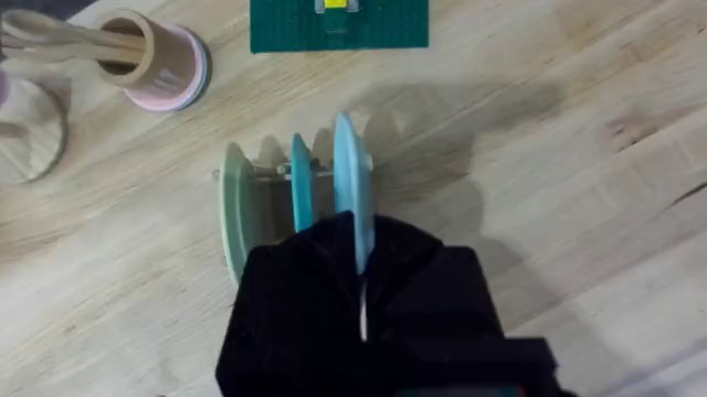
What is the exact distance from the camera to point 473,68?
1.159ft

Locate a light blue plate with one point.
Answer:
(348, 181)

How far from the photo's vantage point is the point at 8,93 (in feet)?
1.256

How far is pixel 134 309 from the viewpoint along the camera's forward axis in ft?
1.263

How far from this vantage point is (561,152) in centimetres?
34.7

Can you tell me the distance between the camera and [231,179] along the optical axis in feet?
0.860

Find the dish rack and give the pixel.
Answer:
(289, 171)

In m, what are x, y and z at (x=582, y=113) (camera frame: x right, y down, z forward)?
(0.192, -0.069, 0.345)

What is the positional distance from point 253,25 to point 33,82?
0.218 metres

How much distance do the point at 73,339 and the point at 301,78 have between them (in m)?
0.334

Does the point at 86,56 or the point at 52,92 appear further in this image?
the point at 52,92

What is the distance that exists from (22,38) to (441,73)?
31.1 centimetres

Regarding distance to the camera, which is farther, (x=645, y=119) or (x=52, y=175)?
(x=52, y=175)

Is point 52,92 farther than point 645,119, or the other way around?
point 52,92

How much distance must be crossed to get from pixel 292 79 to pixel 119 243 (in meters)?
0.226

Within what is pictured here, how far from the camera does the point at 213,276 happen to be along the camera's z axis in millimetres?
378

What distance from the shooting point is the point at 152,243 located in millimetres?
382

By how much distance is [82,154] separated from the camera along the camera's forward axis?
38.7cm

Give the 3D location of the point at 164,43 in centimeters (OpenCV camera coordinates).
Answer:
(-15.3, -11.8, 31.8)
